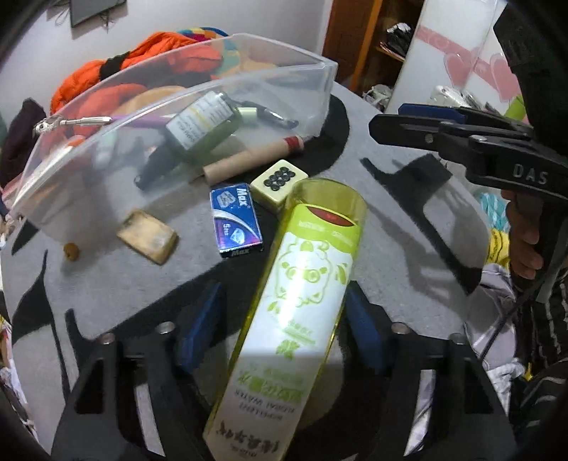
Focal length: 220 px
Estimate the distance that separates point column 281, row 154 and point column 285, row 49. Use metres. Best guess: 0.110 m.
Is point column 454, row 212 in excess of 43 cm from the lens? no
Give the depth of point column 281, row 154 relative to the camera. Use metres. Looks like 0.165 m.
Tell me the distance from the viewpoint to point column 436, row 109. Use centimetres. Roughly 12.4 cm from the viewpoint.
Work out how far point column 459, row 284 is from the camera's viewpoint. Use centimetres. 13.5 cm.
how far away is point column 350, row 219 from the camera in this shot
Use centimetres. About 10.7 cm from the camera.
